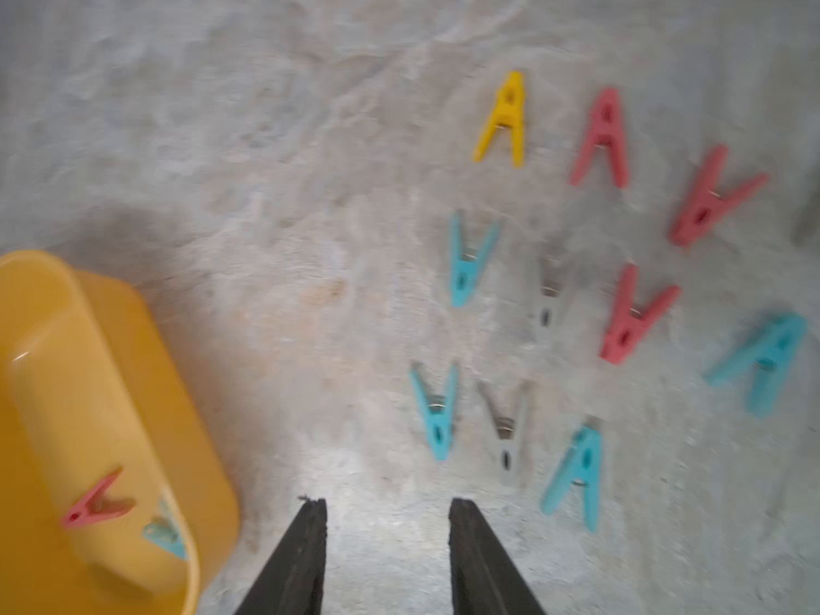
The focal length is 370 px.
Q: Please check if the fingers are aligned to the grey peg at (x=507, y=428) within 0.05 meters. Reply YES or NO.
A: NO
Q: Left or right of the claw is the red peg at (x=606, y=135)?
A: right
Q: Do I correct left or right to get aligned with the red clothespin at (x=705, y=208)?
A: right
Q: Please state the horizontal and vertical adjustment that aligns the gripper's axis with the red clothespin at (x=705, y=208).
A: right 18.2 centimeters / up 3.9 centimeters
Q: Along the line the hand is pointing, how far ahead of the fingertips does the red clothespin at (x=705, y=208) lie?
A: 15.3 centimeters
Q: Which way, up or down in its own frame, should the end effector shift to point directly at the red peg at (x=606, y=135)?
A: up
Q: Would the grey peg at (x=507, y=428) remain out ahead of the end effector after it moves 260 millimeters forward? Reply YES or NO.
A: NO
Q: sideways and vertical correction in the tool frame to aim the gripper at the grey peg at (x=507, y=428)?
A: right 7.6 centimeters / down 8.5 centimeters
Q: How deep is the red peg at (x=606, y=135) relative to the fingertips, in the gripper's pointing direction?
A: 18.2 centimeters
